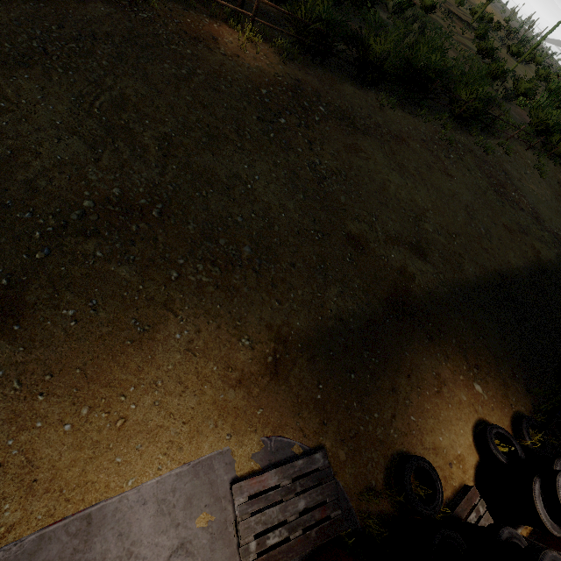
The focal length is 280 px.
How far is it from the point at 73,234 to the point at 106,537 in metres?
3.15

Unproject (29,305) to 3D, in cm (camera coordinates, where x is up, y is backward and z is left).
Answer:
(-26, -297, 266)

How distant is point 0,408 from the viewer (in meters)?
2.54

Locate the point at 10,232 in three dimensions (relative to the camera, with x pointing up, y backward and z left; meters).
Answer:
(0.54, -3.17, 3.05)

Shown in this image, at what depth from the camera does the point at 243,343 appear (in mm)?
3752

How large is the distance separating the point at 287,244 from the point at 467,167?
10.0m

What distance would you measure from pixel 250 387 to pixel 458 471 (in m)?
3.57

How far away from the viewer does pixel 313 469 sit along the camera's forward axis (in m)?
3.29

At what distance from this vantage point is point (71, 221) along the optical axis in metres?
3.51

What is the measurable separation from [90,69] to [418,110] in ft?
37.0

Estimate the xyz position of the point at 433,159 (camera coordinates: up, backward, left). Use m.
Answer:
(4.15, -9.58, -5.22)

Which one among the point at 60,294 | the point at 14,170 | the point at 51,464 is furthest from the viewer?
the point at 14,170

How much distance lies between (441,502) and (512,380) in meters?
3.55

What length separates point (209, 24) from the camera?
7469 millimetres

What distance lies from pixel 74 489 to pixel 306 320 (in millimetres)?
3156

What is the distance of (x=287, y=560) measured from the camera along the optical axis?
281cm

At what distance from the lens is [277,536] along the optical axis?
2.86 metres

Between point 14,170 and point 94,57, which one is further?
point 94,57

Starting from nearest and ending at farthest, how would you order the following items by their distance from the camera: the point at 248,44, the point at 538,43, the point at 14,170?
the point at 14,170 → the point at 248,44 → the point at 538,43

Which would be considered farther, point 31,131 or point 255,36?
point 255,36

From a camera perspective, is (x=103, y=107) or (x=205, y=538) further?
(x=103, y=107)

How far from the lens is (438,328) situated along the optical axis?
5.58 metres

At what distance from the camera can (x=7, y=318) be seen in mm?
2854
